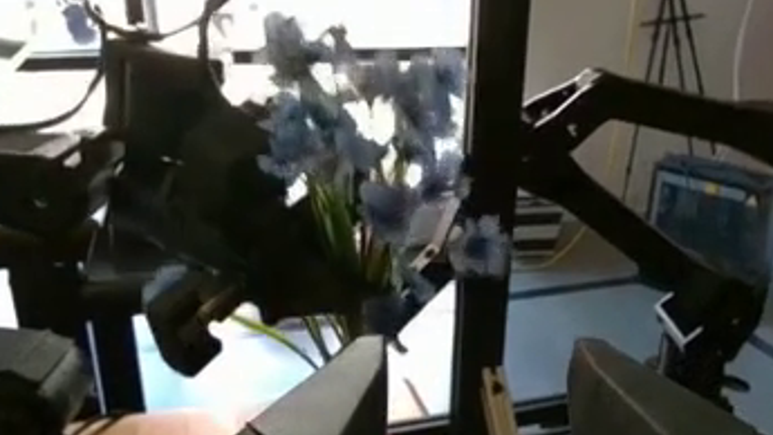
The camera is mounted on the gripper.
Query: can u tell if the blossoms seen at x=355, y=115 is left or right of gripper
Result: left
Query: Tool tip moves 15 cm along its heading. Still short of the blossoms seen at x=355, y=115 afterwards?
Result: yep
